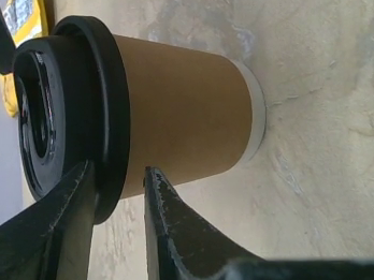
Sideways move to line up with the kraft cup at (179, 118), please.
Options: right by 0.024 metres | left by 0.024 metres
right by 0.024 metres
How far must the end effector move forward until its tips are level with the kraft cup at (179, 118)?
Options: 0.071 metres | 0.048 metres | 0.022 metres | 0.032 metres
0.032 metres
